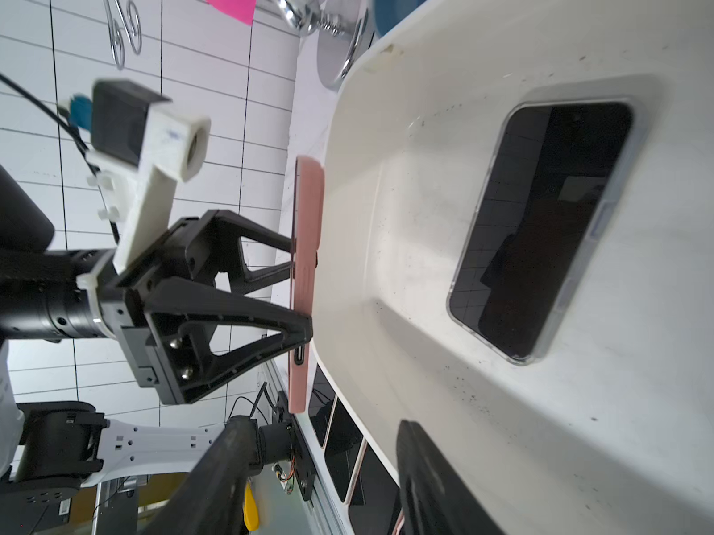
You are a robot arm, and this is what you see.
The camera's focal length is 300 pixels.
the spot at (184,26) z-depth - 0.565 meters
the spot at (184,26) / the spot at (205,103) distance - 0.132 meters
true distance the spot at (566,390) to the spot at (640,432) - 0.033 meters
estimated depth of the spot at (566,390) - 0.195 meters
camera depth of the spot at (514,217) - 0.223 meters
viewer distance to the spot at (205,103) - 0.615 meters
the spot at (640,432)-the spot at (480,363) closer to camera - the spot at (640,432)
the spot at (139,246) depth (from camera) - 0.143 meters
